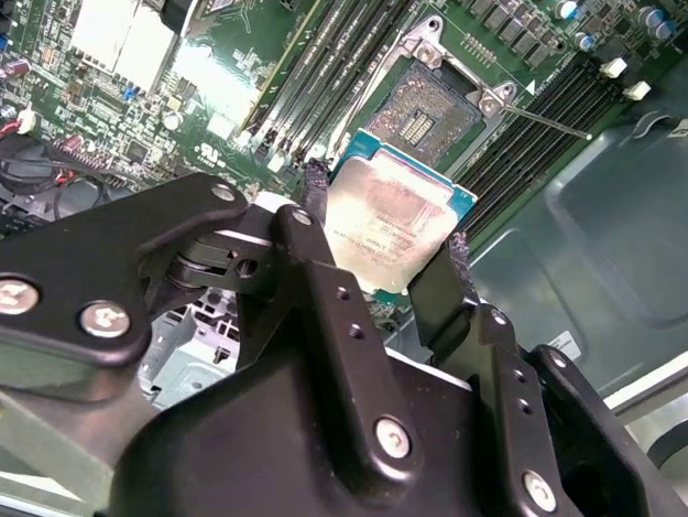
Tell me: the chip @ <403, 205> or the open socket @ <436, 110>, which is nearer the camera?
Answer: the chip
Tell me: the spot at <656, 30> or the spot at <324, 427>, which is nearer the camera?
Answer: the spot at <324, 427>
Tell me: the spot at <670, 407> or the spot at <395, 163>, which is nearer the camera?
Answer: the spot at <395, 163>
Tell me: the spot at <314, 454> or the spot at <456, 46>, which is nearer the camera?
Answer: the spot at <314, 454>
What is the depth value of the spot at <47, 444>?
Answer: 57mm
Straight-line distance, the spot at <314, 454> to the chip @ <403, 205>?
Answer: 91mm
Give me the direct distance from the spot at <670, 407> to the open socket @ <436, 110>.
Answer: 263mm
